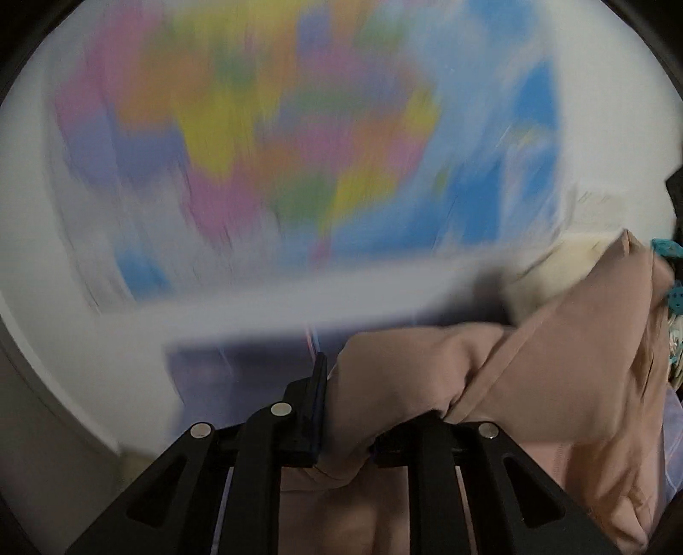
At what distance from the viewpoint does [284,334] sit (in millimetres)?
448

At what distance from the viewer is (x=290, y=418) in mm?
76

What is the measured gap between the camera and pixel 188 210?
12.79 inches

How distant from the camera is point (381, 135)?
28.9cm

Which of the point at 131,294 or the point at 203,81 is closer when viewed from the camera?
the point at 203,81

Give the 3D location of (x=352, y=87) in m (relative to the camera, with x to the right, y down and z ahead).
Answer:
(0.012, -0.245, 0.252)

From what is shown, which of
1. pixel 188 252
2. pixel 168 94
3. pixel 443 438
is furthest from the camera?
pixel 188 252

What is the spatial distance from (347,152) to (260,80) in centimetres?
14.8

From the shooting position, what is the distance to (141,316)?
0.424m

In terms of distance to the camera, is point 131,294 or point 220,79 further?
point 131,294

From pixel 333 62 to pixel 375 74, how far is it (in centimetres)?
5.3

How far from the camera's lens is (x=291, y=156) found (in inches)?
11.76

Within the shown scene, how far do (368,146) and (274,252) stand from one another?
0.641 feet

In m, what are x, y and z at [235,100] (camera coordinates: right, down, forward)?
(-0.133, -0.235, 0.247)

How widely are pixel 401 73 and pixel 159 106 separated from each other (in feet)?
1.070

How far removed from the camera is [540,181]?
0.336 m

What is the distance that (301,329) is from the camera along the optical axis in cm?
44.7
